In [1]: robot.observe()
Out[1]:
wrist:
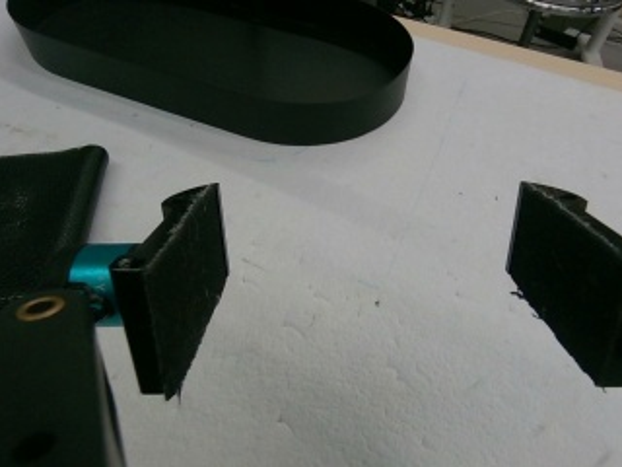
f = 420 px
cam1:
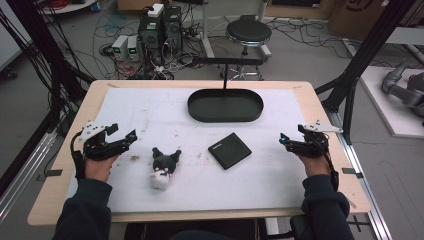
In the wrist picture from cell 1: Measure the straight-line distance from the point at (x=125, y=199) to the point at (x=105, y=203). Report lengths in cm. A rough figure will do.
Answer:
approximately 1 centimeter
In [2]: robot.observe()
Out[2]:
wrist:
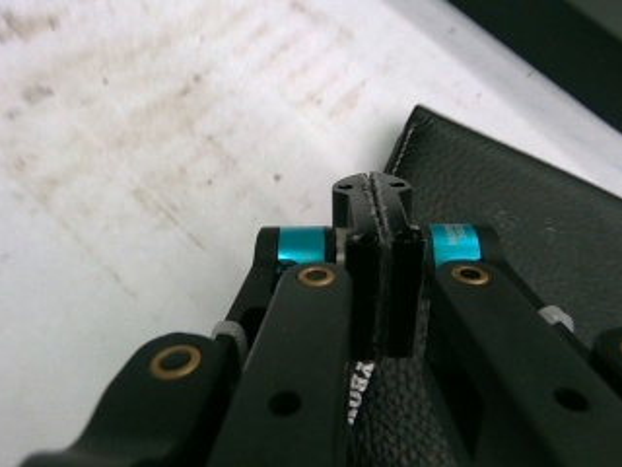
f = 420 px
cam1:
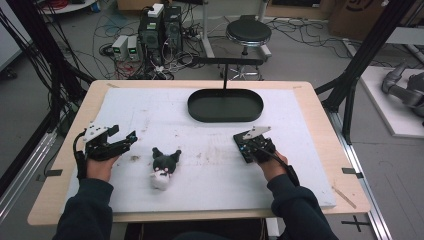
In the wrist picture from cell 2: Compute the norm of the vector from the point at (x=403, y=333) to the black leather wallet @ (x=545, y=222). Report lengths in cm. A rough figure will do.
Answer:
approximately 8 centimeters
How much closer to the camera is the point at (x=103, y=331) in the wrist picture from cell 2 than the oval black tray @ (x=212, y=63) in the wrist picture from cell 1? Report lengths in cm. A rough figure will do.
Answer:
20 centimeters
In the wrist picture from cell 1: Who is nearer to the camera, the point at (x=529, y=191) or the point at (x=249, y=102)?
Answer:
the point at (x=529, y=191)
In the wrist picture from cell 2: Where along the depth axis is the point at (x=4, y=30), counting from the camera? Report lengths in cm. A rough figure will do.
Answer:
approximately 15 centimeters
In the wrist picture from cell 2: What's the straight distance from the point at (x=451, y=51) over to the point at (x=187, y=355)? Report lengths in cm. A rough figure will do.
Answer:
approximately 16 centimeters
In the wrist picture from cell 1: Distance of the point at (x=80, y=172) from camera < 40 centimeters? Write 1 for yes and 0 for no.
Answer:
1
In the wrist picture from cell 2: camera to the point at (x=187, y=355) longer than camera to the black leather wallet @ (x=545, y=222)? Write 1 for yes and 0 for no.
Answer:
0
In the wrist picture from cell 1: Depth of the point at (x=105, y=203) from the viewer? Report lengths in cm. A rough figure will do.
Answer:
approximately 22 centimeters
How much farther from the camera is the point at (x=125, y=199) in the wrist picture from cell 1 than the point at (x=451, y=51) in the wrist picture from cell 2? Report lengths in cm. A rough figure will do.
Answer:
5 centimeters
